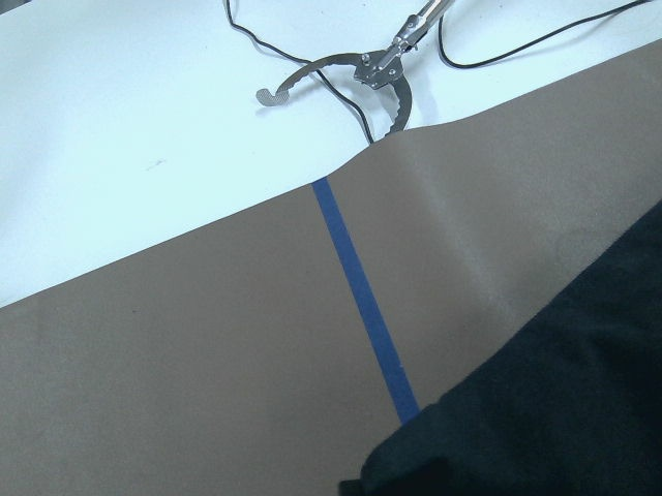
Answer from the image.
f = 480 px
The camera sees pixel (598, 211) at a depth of 243 millimetres.
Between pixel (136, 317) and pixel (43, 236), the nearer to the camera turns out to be pixel (136, 317).
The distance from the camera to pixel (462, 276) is 243 millimetres.
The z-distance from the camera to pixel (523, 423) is 172 millimetres.
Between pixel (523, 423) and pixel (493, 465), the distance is 19 millimetres.
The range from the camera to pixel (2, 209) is 519 millimetres.
